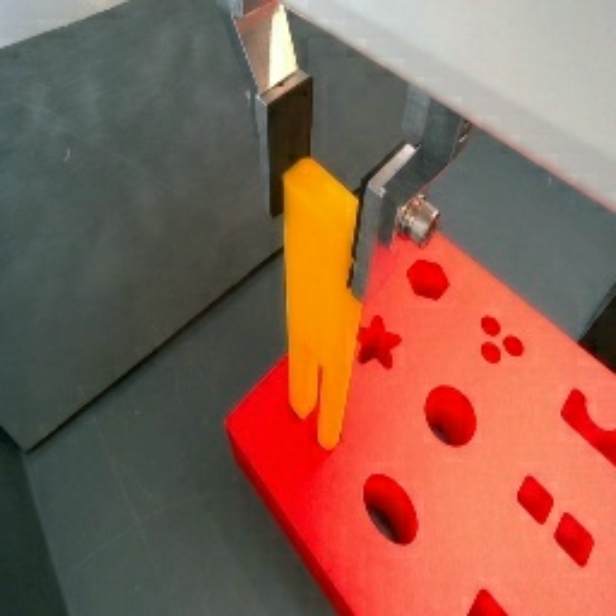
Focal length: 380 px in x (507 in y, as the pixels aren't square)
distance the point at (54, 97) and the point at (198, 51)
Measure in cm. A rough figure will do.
about 12cm
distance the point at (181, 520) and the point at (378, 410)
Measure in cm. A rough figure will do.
about 16cm
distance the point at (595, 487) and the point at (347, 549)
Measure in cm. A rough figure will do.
about 16cm
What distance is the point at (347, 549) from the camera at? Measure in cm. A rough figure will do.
about 22cm
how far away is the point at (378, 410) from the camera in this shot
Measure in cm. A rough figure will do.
about 27cm
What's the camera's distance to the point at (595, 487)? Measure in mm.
about 241mm
